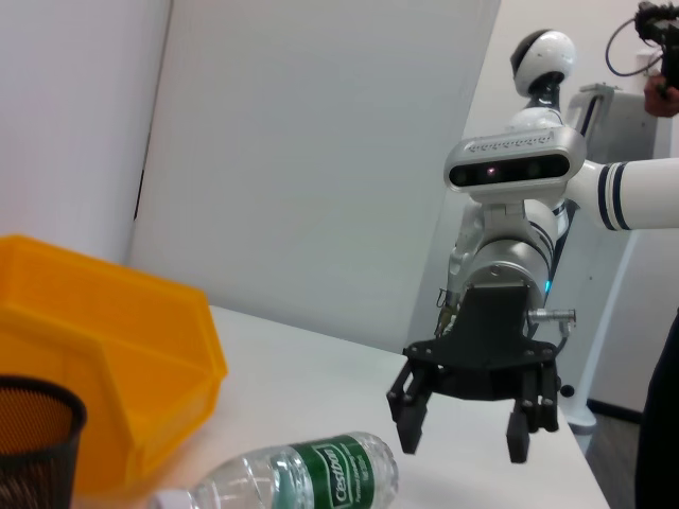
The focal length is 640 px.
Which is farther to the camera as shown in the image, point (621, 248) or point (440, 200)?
point (621, 248)

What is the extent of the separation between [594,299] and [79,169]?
1.713 m

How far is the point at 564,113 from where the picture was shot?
220.6 centimetres

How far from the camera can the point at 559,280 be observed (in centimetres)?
200.1

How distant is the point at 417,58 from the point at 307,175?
0.198m

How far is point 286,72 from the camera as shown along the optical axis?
813 mm

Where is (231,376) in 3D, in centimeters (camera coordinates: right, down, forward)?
(-10.4, 12.4, 67.0)

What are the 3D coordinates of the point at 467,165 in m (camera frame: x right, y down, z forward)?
(0.094, -0.064, 0.453)

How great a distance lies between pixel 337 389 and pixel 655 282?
241.8cm

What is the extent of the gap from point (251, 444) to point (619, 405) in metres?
2.667

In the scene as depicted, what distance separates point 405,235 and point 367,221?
53 millimetres

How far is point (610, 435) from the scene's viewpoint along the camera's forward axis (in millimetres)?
2779

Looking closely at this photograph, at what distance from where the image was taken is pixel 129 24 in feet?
2.376

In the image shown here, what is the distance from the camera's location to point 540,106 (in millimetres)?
1991

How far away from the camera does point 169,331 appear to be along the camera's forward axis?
0.532 meters

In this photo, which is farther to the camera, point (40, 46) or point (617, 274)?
point (617, 274)

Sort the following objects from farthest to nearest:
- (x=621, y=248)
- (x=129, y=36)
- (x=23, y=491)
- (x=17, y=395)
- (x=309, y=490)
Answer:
(x=621, y=248) → (x=129, y=36) → (x=309, y=490) → (x=17, y=395) → (x=23, y=491)

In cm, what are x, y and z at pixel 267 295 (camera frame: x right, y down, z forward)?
(-8.8, 5.2, 87.6)

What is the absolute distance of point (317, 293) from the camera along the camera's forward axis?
868mm

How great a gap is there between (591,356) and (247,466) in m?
1.851

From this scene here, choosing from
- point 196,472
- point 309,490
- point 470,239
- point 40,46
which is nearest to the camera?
point 309,490

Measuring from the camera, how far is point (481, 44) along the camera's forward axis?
778 mm

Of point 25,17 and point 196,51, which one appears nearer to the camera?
point 25,17
